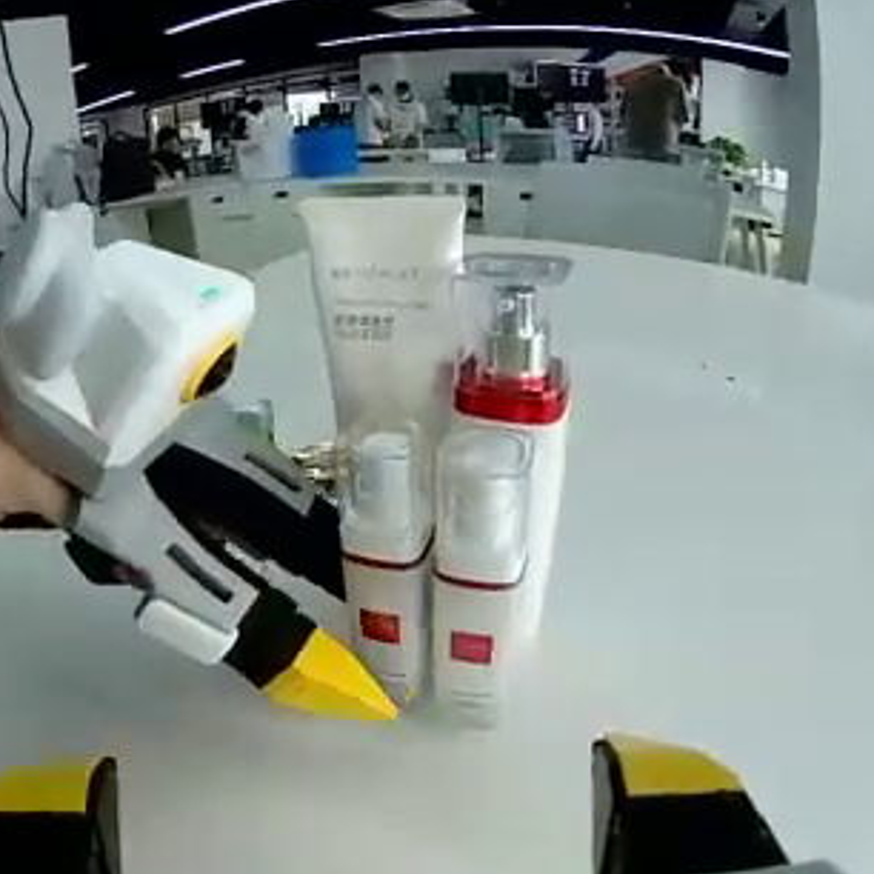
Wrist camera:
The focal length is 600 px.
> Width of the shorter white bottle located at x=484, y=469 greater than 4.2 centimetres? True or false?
false
